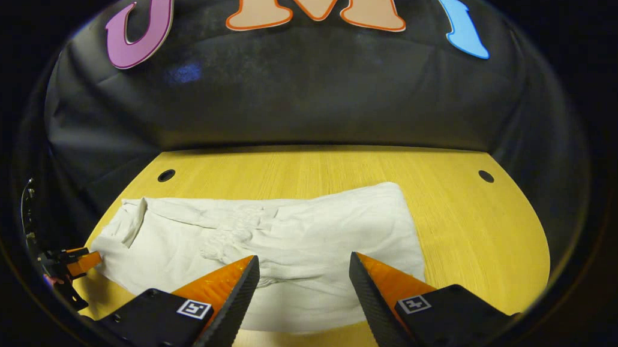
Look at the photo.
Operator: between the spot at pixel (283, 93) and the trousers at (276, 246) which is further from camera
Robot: The spot at pixel (283, 93)
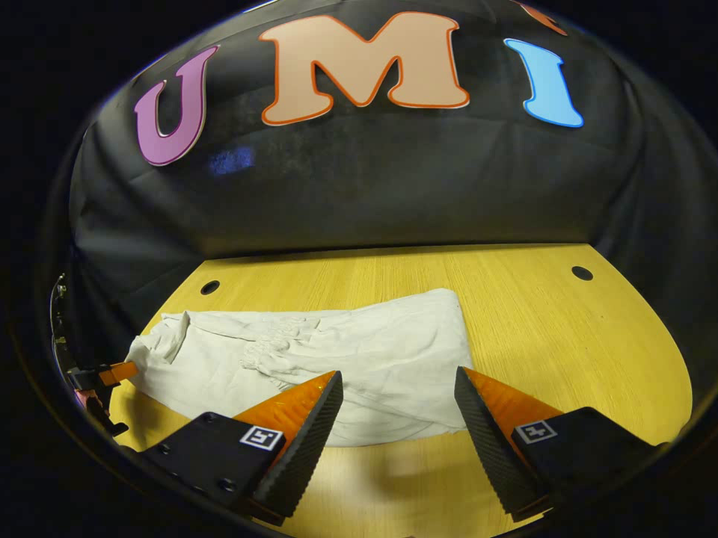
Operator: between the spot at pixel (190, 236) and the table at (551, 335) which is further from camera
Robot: The spot at pixel (190, 236)
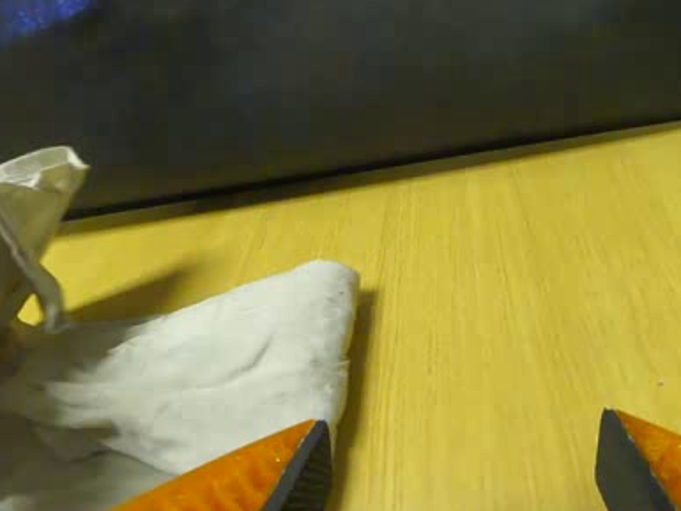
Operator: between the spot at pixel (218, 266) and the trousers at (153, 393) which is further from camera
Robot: The spot at pixel (218, 266)
